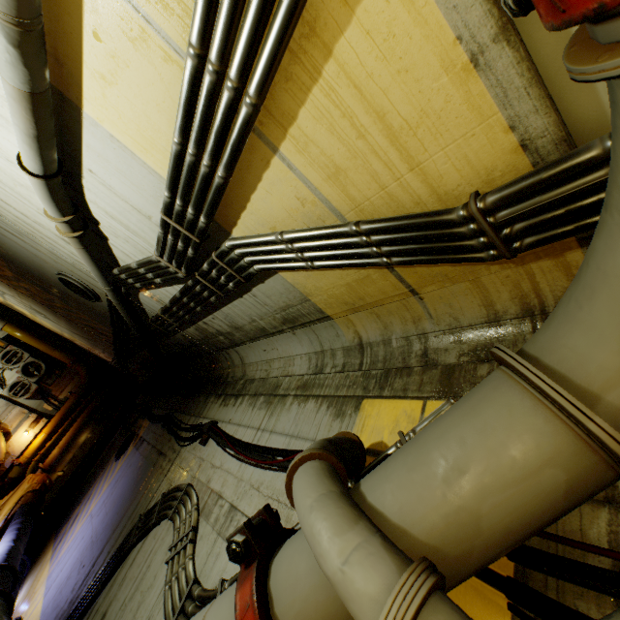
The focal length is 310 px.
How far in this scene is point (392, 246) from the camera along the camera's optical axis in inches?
81.1

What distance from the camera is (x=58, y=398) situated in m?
13.9

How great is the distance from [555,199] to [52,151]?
3.62 metres

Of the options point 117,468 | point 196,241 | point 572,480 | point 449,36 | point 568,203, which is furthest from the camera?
point 117,468

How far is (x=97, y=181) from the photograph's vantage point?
300 centimetres

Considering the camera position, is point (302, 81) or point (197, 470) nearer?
point (302, 81)

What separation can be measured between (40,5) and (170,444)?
6.38 m

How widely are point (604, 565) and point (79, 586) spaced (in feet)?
24.1

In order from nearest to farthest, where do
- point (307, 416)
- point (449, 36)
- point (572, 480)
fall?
point (572, 480)
point (449, 36)
point (307, 416)

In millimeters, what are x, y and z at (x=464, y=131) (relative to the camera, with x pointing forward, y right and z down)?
(1456, 726, -840)

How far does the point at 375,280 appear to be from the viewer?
255 centimetres

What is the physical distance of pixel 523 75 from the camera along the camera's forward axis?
1.22 m

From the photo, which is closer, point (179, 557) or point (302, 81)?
point (302, 81)

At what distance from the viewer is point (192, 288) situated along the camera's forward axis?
12.8 ft

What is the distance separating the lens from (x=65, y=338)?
14406mm

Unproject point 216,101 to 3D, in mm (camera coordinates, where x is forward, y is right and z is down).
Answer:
(1702, -513, -1146)

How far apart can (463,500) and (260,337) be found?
3732mm

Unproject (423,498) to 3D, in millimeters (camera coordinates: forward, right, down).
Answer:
(1176, 432, 715)

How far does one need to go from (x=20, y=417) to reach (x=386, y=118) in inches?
691

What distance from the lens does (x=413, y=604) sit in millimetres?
855

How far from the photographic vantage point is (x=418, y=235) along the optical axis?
6.21ft

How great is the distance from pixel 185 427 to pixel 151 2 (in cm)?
584

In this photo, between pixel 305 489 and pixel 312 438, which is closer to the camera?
pixel 305 489
